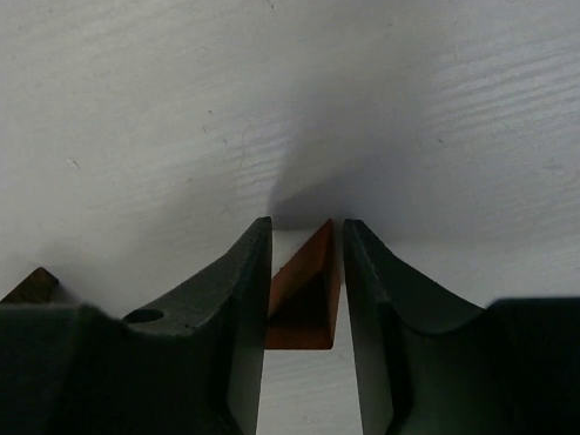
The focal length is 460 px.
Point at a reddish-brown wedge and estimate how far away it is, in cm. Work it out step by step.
Position in the image: (311, 286)
Endpoints: (298, 349), (311, 236)
Apparent size = √((311 − 298)² + (349 − 236)²) = 114 px
True size ≈ 3.3 cm
Depth = focal length × true size ÷ apparent size = 460 × 3.3 ÷ 114 = 13.3 cm
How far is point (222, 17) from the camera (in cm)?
12.5
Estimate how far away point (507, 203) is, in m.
0.134
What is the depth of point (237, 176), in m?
0.145
